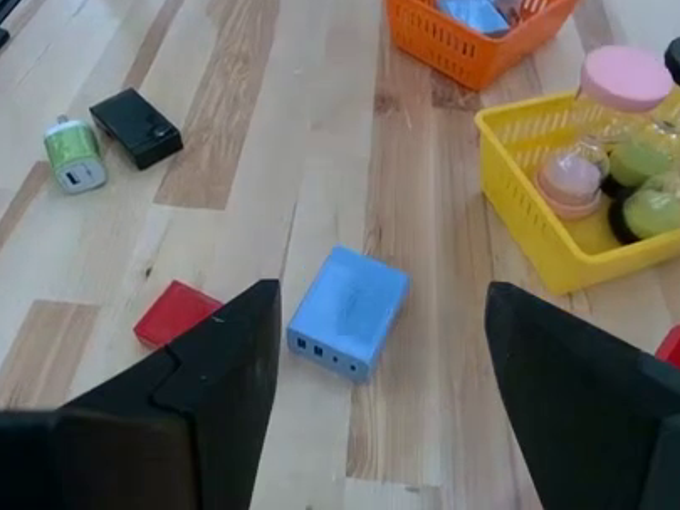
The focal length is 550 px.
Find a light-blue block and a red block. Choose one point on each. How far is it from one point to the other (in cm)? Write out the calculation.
Light-blue block: pixel (346, 311), depth ≈ 27.0 cm
Red block: pixel (180, 314), depth ≈ 27.6 cm
Gap in the image plane ≈ 8.4 cm
Depth gap = 27.6 - 27.0 = 0.6 cm
Straight-line distance = √(gap in the image plane² + depth gap²) = √(8.4² + 0.6²) = 8.4 cm
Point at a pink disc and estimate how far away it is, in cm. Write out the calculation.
Pixel: (628, 74)
Edges: (581, 72), (674, 85)
Span in the image = √((674 - 581)² + (85 - 72)²) = 94 px
Actual span ≈ 4.6 cm
Distance = focal length × actual span / span in the image = 550 × 4.6 / 94 = 26.9 cm
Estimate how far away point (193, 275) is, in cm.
30.9
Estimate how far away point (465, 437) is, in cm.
25.9
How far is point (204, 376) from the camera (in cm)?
6.7
